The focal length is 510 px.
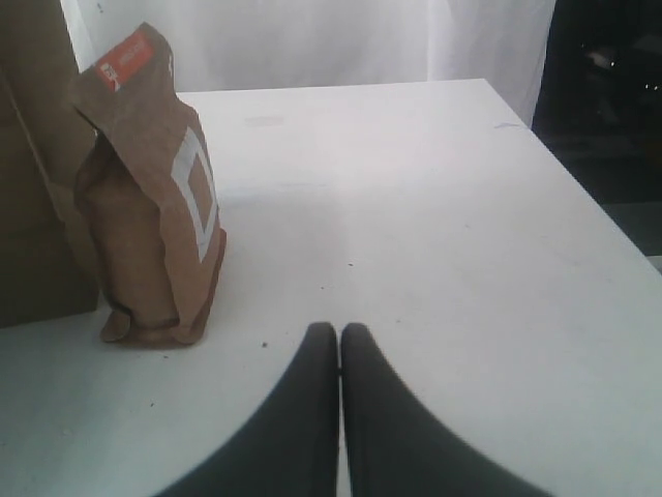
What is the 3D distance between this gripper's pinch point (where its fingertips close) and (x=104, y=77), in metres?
0.204

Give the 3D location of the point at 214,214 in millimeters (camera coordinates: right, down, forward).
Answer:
(-85, -10, 376)

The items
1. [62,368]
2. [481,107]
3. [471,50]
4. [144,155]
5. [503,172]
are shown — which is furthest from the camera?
[471,50]

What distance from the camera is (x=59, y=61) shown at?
344 mm

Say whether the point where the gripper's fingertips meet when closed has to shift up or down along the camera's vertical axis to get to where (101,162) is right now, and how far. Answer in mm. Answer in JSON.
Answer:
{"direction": "up", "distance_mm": 68}

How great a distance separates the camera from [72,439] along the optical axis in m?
0.285

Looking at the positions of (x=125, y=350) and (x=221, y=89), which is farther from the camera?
(x=221, y=89)

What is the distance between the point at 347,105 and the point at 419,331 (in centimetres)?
40.1

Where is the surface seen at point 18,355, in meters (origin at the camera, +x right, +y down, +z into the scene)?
(-0.203, 0.083, 0.335)

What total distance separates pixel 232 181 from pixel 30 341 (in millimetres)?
232

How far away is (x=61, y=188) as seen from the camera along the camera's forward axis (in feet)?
1.124

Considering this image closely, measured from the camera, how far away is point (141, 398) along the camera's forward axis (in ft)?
1.007

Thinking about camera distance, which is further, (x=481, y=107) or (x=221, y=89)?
(x=221, y=89)

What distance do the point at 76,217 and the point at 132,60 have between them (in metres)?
0.132

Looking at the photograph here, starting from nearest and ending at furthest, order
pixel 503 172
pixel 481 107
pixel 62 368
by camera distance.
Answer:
pixel 62 368
pixel 503 172
pixel 481 107

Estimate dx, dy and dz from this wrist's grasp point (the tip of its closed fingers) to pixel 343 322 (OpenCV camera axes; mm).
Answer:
(10, 34, 234)

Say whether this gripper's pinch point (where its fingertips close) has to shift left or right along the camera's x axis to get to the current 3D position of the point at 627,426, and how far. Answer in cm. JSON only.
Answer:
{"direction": "right", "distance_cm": 16.6}

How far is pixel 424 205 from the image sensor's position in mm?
472

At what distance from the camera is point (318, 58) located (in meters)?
0.776

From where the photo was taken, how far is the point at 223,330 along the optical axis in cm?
34.9

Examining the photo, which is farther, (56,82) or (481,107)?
(481,107)

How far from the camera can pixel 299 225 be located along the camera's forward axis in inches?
17.71

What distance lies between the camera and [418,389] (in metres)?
0.307

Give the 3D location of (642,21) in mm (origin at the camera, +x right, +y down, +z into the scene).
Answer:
(962, -635, 1578)

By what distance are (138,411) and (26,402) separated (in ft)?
0.227

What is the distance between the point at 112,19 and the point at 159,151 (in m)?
0.549

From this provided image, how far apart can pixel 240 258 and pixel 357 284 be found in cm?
9.9
